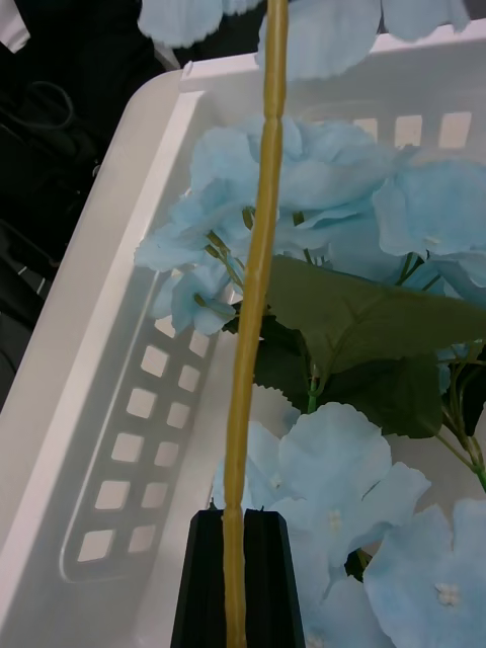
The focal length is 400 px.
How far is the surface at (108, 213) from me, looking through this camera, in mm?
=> 407 mm.
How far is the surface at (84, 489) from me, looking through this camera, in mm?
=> 196 mm.
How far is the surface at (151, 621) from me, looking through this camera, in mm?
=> 242 mm.
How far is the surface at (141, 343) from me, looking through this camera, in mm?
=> 224 mm.
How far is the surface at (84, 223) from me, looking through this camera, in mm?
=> 413 mm.
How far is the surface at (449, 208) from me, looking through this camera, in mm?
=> 118 mm.
